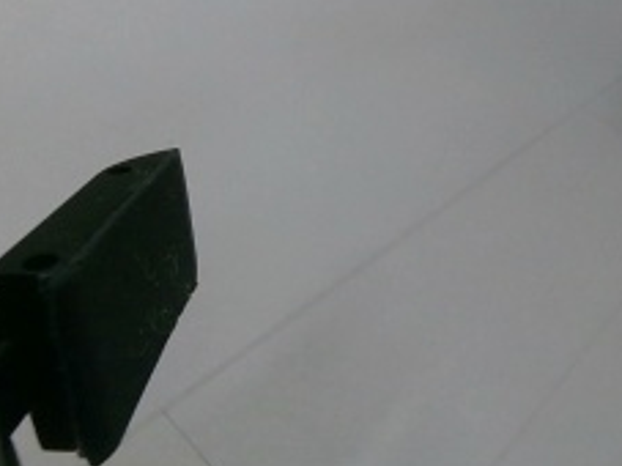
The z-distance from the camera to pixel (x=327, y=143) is 30.9 cm.
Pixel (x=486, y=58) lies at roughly 38.7 cm from the camera.
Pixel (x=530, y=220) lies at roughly 28.7 cm from the camera.
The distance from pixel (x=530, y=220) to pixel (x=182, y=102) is 18.8 cm.
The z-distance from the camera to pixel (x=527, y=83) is 37.3 cm.
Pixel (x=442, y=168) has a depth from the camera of 30.6 cm.
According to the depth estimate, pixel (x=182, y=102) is 31.9 cm from the camera.
